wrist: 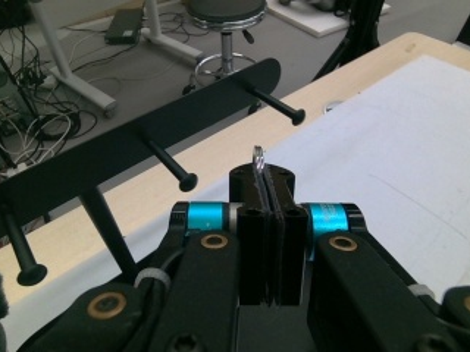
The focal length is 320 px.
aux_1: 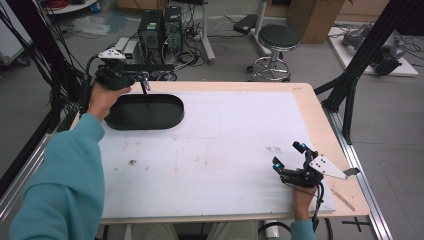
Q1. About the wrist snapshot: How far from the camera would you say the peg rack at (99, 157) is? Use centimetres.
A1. 14.4 cm

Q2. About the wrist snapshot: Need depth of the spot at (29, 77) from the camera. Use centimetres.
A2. 160.6 cm

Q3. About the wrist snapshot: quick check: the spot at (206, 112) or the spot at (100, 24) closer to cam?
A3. The spot at (206, 112)

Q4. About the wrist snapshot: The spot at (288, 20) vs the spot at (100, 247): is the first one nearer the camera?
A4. No

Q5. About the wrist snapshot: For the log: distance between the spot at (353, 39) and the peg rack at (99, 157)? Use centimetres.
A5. 149.0 cm

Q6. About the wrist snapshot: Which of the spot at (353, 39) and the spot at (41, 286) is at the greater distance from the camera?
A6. The spot at (353, 39)

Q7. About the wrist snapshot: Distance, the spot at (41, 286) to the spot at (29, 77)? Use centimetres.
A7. 167.9 cm

